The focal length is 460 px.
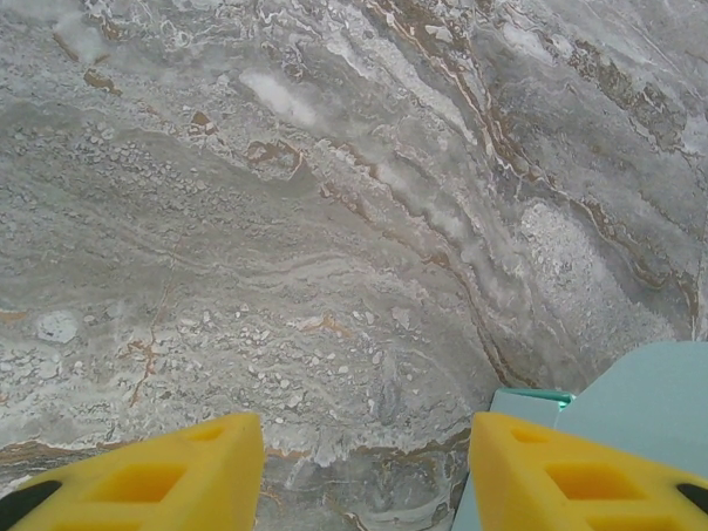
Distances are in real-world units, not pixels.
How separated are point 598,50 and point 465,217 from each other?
0.540 ft

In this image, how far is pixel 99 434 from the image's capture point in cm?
14.5

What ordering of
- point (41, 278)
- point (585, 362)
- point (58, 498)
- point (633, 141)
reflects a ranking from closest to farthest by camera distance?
point (58, 498) < point (41, 278) < point (585, 362) < point (633, 141)

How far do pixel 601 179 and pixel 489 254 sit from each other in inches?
4.16

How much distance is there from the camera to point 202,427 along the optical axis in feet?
0.271

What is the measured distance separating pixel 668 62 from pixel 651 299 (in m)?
0.177

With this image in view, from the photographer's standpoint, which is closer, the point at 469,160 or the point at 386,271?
the point at 386,271

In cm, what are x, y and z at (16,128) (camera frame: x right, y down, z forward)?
(-10.6, -4.3, 14.4)

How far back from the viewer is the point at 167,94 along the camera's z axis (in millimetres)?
166

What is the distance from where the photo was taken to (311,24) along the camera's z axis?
0.196 m

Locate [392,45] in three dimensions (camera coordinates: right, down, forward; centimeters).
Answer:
(1.8, -10.3, 21.4)

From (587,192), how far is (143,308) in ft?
0.795

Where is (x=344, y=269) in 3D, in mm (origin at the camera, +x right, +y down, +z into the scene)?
(-4, 1, 190)

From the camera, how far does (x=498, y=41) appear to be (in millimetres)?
247

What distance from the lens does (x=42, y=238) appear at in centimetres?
14.4

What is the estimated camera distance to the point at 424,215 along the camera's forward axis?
0.694ft

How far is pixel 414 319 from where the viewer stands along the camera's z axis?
0.202 m

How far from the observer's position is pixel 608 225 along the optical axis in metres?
0.272

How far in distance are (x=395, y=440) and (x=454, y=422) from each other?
0.031 m

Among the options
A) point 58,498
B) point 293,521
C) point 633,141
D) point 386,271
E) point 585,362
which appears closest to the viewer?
point 58,498

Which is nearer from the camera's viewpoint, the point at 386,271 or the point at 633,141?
the point at 386,271

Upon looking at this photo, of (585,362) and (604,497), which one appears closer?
(604,497)

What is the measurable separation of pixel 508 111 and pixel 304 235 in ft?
0.452
